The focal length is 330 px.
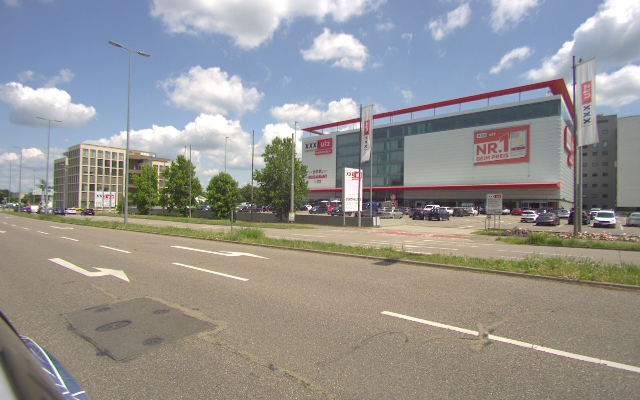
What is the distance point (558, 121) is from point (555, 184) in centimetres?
1423

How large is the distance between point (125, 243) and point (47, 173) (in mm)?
37592

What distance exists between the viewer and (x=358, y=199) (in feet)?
102

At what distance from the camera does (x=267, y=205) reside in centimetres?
3996

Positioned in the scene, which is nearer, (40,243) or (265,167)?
(40,243)

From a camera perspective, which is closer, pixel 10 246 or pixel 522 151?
pixel 10 246

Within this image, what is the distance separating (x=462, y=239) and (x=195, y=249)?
16.6m

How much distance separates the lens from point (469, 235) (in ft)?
76.2

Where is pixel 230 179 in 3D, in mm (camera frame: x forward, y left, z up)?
(48757, 12454, 2826)

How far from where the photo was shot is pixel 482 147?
259ft

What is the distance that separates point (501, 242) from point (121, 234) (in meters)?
21.5

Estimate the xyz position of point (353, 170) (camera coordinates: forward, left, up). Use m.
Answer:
(33.60, -3.88, 2.75)

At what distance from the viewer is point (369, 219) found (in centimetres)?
3804

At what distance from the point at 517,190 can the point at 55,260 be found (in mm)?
83220

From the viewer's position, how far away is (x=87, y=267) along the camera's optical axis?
26.8ft

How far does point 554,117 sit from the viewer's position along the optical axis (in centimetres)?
6984

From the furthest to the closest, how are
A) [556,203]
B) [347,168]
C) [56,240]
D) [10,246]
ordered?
[556,203]
[347,168]
[56,240]
[10,246]

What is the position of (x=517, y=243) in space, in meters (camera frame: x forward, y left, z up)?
(18.14, -11.03, -2.35)

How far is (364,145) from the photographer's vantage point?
101 feet

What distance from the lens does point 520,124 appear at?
243 feet

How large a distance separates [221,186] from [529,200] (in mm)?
65451

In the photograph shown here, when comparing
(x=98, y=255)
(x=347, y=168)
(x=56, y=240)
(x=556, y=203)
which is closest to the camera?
(x=98, y=255)

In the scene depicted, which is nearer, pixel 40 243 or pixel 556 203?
pixel 40 243
